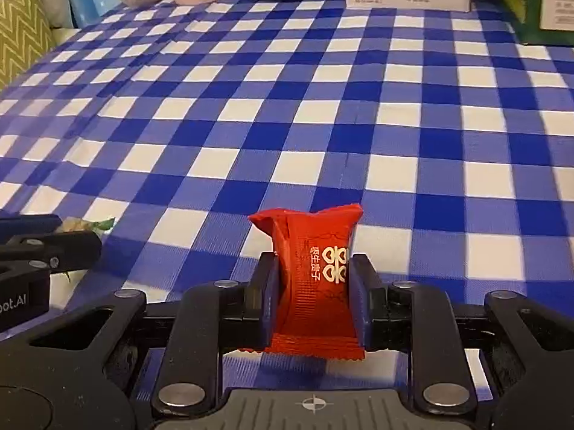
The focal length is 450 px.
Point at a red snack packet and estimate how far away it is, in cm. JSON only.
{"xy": [312, 323], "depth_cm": 13.6}
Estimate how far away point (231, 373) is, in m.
0.171
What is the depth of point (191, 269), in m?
0.216
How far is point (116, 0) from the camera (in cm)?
109.2
